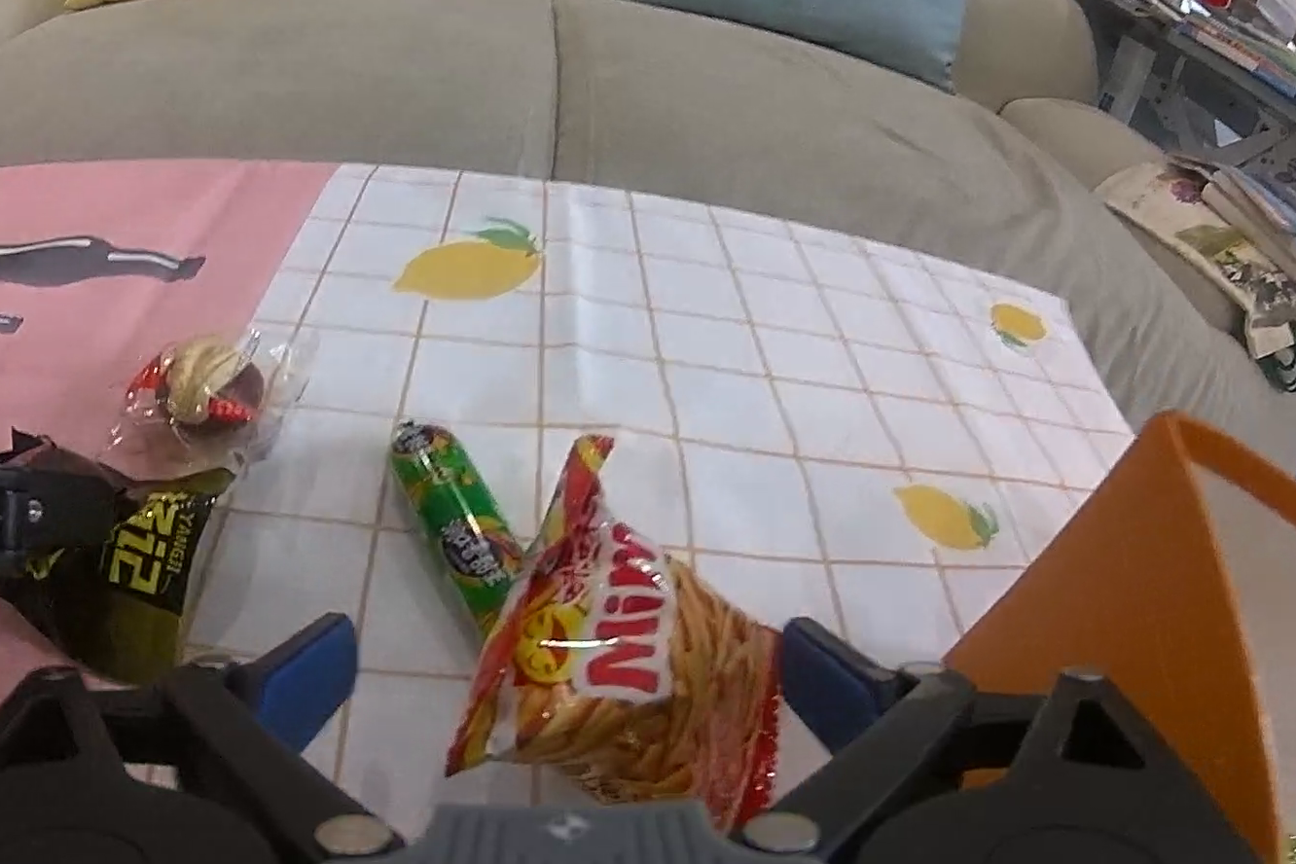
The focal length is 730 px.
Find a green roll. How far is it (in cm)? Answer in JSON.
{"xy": [455, 526], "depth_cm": 19.8}
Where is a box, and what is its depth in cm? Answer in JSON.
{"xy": [1146, 624], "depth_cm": 11.5}
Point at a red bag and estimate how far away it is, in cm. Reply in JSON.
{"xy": [630, 682], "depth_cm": 13.6}
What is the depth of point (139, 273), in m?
0.286
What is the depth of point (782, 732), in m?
0.189
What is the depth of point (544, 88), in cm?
54.0
